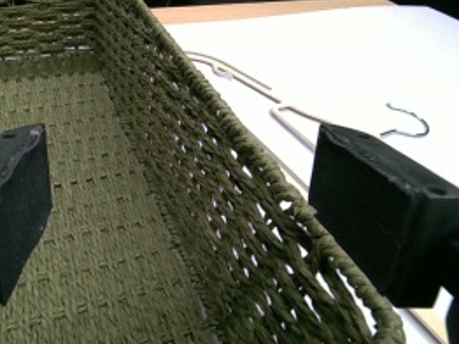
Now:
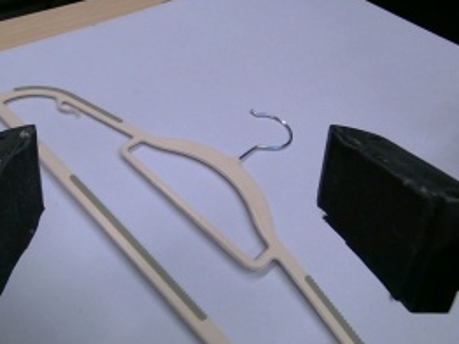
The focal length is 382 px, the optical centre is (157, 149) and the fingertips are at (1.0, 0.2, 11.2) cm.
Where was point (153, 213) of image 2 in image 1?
[301, 158]
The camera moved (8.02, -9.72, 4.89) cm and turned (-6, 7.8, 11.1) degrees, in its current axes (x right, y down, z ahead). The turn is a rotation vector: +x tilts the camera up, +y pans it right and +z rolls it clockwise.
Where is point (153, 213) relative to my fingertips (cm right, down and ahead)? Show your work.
Match in image 1: (301, 158)
Lens distortion: small
With the camera's turn undone = (301, 158) rotated by (6, -7.8, -11.1) degrees = (240, 96)
Parallax in y = 96 - 213 = -117 px
Pixels from centre = 96 - 149 = -53 px
Depth = (focal length * move down - pixels from centre * move ahead) / parallax = (382 * (-9.72) - (-53) * 4.89) / (-117) = (-3713.04 - (-259.17)) / (-117) = -3453.87 / (-117) = 29.5 cm
Right of the camera = (x - centre x) * depth / focal length = (153 - 157) * 29.5 / 382 = -0.3 cm
Down from the camera = (y - centre y) * depth / focal length = (213 - 149) * 29.5 / 382 = 4.9 cm
From the fingertips = (right, down, depth) - fingertips = (-0.3, 4.9, 29.5) - (1.0, 0.2, 11.2) = (-1.3, 4.7, 18.3) cm
Between the fingers? no
